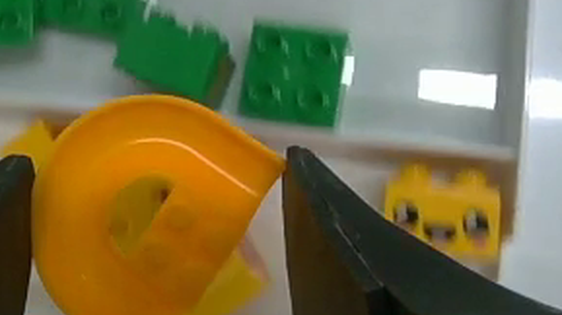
Q: Let's figure out how wide the orange curved lego at (x=125, y=282) is. Tell me briefly.
A: Close to 3.8 centimeters.
Q: Quick one: is the square green four-stud brick at (x=296, y=63) under 7 centimeters wide? Return a boolean.
A: True
Q: how far between the orange curved lego at (x=125, y=282) and the square green four-stud brick at (x=296, y=63)
Tell me briefly.
A: Just about 11.9 centimeters.
